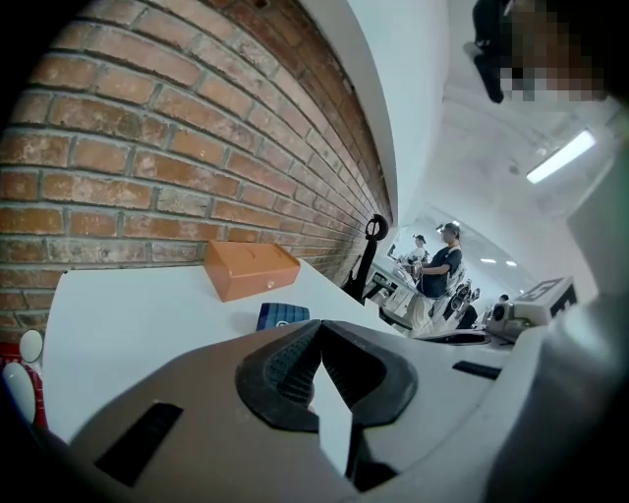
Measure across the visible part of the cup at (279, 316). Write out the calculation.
True size ≈ 9.1 cm
Edge pixels: (258, 316), (309, 316)
Size in the image = 309 − 258 = 51 px
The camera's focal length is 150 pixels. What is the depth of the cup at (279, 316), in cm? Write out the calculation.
Distance = focal length × true size / size in the image = 150 × 9.1 / 51 = 26.8 cm
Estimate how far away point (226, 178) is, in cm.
28.7
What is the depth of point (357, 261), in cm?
187.8
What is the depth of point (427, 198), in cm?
240.4
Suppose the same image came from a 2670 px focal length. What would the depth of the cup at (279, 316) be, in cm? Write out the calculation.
Distance = focal length × true size / size in the image = 2670 × 9.1 / 51 = 476.4 cm
